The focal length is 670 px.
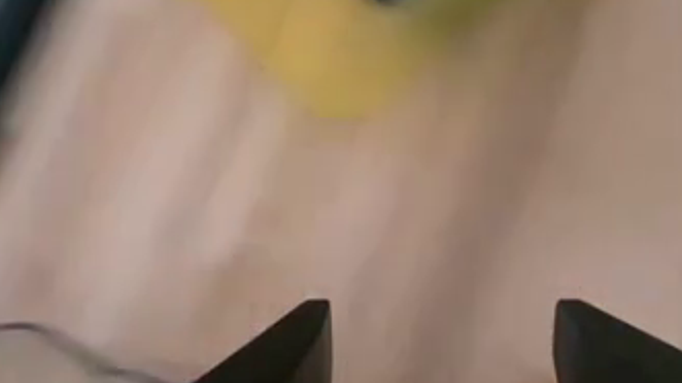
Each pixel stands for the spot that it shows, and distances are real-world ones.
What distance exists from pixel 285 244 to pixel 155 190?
0.238 ft

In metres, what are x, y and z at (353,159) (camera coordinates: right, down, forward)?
(0.006, -0.015, 0.313)

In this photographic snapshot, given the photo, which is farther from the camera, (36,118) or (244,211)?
(36,118)

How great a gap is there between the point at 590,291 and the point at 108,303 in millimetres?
221

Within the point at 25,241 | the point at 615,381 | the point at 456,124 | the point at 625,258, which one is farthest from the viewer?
the point at 25,241

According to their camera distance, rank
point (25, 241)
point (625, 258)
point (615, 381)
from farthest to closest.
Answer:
point (25, 241) → point (625, 258) → point (615, 381)

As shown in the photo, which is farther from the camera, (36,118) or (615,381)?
(36,118)

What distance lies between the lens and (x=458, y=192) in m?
0.30

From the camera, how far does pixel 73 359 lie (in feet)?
1.05

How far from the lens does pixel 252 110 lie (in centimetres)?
33.2

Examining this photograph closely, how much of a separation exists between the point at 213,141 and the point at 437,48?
0.12 meters

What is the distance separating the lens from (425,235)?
29.6cm

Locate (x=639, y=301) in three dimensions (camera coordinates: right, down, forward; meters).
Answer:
(0.124, 0.046, 0.267)

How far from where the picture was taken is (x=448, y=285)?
28.7 centimetres

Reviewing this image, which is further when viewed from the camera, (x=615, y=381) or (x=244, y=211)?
(x=244, y=211)

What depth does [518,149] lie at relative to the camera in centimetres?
29.6

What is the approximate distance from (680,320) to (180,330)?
219mm

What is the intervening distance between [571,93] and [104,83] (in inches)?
9.22

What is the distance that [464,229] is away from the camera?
292 millimetres

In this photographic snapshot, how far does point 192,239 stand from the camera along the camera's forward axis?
32.1 cm

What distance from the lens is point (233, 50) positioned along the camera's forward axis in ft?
1.13

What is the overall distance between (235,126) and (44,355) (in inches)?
5.58

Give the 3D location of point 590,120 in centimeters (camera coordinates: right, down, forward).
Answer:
(11.2, -3.2, 29.2)
